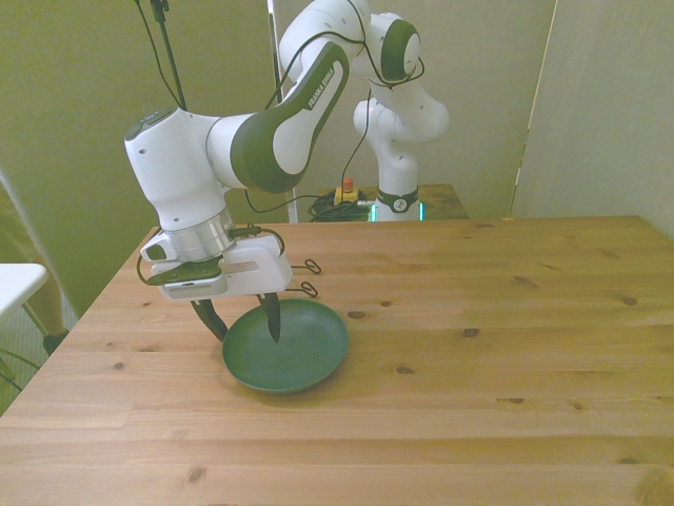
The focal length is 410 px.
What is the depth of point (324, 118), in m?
0.55
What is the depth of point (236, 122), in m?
0.51
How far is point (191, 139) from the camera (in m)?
0.49
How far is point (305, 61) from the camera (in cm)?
56.4
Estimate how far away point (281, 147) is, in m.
0.48
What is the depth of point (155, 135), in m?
0.46
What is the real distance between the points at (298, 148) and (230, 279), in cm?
20.4
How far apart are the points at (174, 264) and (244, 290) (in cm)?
10.0
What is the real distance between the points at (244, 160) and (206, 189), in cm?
6.8
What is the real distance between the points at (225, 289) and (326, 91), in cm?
30.4
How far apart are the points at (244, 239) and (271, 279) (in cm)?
6.3
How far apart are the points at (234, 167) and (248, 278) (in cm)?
15.1
